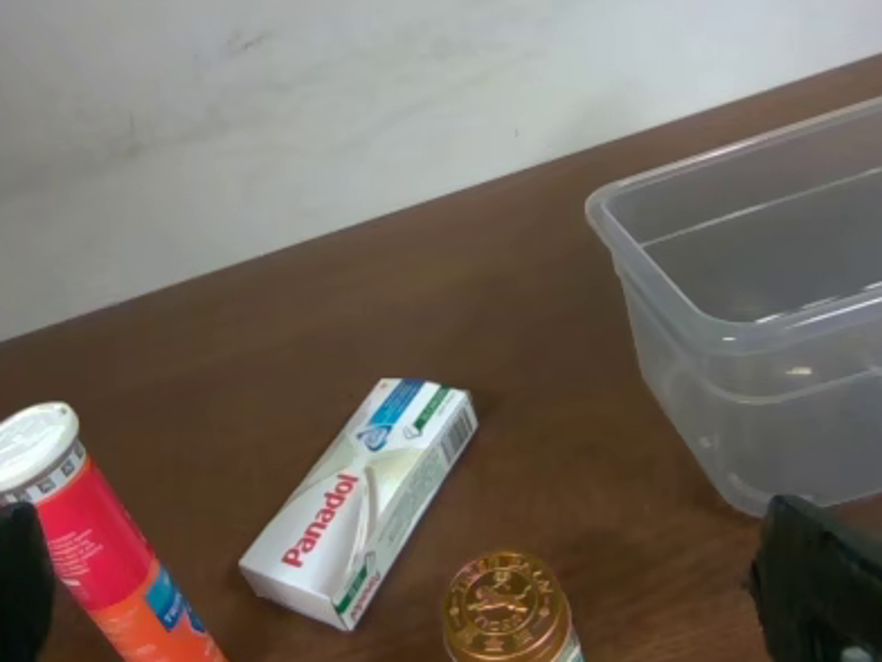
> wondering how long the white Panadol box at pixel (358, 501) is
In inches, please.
4.7 in.
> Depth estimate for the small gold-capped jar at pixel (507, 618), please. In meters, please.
0.210 m.
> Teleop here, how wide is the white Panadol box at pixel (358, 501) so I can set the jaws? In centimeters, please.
5.2 cm.
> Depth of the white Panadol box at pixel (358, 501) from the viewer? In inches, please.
12.0 in.
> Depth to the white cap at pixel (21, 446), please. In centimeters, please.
20.2 cm.
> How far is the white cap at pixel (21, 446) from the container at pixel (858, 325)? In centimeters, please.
24.9 cm.
